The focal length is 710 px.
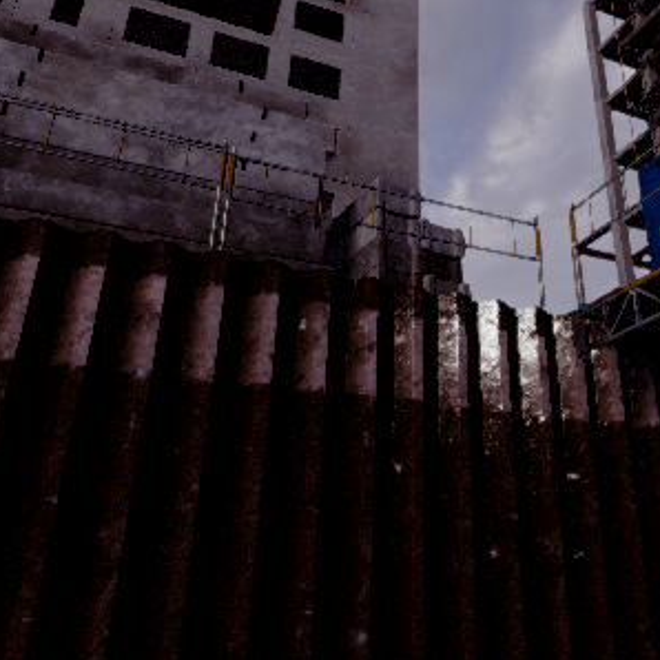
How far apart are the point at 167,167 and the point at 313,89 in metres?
35.7

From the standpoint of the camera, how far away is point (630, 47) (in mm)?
35111

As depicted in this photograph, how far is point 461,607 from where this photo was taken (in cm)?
650

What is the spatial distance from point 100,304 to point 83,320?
0.63ft

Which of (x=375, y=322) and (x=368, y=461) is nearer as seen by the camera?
(x=368, y=461)

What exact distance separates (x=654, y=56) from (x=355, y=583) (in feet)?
124

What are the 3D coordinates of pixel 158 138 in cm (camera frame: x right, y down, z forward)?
(-178, -208, 780)

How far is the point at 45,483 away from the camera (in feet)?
19.2

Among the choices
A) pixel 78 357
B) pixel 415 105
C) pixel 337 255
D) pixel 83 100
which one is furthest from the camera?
pixel 415 105

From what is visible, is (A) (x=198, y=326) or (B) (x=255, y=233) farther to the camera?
(B) (x=255, y=233)

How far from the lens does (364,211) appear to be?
841 centimetres

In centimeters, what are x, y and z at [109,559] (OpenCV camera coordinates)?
(-157, 166, 581)

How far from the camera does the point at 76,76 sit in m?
7.77

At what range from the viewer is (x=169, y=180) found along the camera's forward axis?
25.3 ft

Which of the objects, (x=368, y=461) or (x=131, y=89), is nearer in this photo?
(x=368, y=461)

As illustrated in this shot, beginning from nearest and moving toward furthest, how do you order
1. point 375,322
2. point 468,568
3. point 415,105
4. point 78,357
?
point 78,357 < point 468,568 < point 375,322 < point 415,105

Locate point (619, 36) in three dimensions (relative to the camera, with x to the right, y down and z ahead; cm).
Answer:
(1729, -1765, 3887)

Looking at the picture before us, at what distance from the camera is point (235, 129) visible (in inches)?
320

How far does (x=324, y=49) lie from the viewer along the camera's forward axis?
1520 inches

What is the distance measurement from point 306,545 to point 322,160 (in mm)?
4338

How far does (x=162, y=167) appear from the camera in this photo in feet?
25.3

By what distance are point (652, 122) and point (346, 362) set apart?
33.6 m

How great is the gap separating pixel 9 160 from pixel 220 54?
114ft
